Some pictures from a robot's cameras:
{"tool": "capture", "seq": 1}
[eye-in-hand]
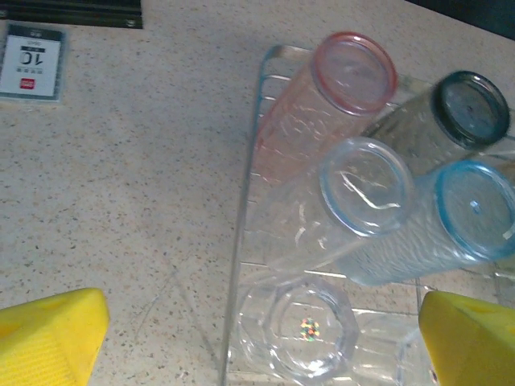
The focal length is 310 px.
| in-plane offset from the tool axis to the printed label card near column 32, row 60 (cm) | left 23.0, then up 5.0 |
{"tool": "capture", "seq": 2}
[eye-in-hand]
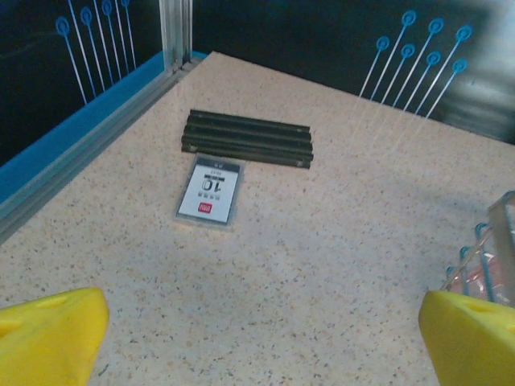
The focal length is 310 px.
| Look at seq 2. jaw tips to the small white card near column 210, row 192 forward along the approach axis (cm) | 20.8 |
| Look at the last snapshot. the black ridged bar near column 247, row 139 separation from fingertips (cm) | 28.7 |
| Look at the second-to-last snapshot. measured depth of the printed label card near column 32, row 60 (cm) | 30.7 |
